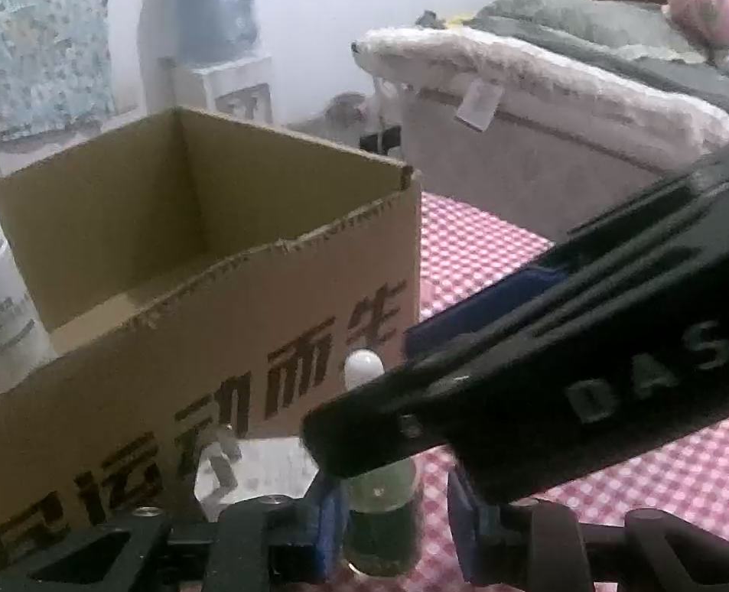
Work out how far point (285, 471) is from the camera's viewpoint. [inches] I'd say 7.2 inches.
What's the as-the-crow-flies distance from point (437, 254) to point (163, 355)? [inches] My estimate is 9.5 inches.
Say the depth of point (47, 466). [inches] Approximately 5.7 inches.
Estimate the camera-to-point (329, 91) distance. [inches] The depth is 82.3 inches.
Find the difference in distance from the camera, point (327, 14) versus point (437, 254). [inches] It's 61.8 inches farther away.
